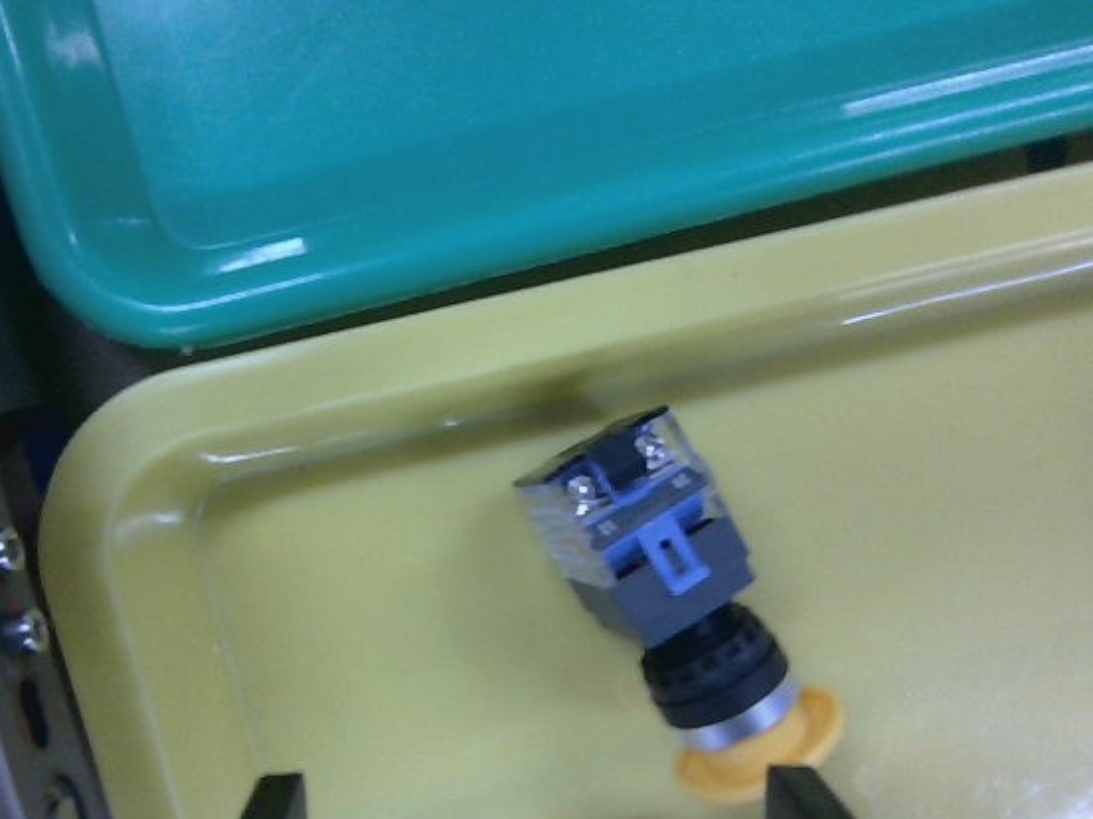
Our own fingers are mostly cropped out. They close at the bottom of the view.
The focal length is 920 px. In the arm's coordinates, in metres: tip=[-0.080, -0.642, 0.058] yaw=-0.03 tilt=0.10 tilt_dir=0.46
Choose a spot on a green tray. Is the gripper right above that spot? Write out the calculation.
Green tray: at (230, 173)
Where the gripper would land: (494, 702)
Gap right in the picture ≈ -0.057 m
Gap up in the picture ≈ 0.122 m
Picture right, in the arm's axes = (cos(yaw), sin(yaw)) = (cos(-0.03), sin(-0.03)) = (1.000, -0.030)
Picture up, in the arm's axes = (-sin(yaw), cos(yaw)) = (0.030, 1.000)
Move = gap right × picture right + gap up × picture up = -0.057 × (1.000, -0.030) + 0.122 × (0.030, 1.000) = (-0.053, 0.124) m
Target = tip + move = (-0.080, -0.642) + (-0.053, 0.124) = (-0.133, -0.518) m
Length of the move = √((-0.053)² + 0.124²) = 0.135 m
Lined up (within 0.02 m)? 0.135 ≥ 0.02, so no
